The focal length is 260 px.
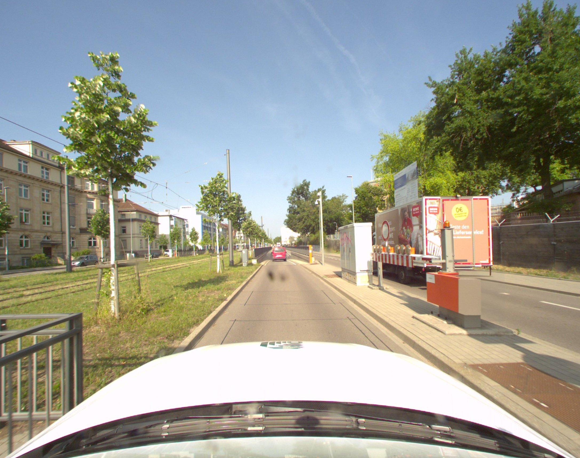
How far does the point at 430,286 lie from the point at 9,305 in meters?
12.2

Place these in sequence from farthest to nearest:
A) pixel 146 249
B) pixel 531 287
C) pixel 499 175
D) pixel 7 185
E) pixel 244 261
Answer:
pixel 146 249
pixel 499 175
pixel 7 185
pixel 244 261
pixel 531 287

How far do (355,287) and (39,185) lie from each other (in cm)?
5251

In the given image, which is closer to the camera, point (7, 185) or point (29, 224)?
point (7, 185)

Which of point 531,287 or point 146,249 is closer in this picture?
point 531,287

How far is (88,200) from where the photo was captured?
48.9m

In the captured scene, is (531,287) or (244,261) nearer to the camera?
(531,287)

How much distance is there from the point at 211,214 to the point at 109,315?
10299mm

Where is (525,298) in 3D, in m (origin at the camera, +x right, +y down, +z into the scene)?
(6.45, 1.91, 7.34)

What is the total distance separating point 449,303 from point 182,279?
12.5 metres

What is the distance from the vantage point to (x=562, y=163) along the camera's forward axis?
21.7 meters

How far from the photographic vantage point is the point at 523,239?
42.2 ft

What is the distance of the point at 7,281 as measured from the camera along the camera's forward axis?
15813 mm

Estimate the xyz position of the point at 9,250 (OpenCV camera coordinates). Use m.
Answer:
(-38.87, 2.93, 33.75)

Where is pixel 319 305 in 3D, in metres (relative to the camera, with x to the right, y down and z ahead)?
(0.75, 1.99, 6.75)

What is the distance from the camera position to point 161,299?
24.6ft

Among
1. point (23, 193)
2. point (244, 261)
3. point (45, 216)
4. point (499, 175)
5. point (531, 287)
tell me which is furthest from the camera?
point (499, 175)

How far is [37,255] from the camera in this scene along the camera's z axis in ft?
114

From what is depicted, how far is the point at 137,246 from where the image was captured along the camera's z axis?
2600 inches

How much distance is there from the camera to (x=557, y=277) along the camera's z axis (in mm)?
10132

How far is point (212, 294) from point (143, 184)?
3.85m

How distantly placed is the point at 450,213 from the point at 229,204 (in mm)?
11728

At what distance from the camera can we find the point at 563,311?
597cm
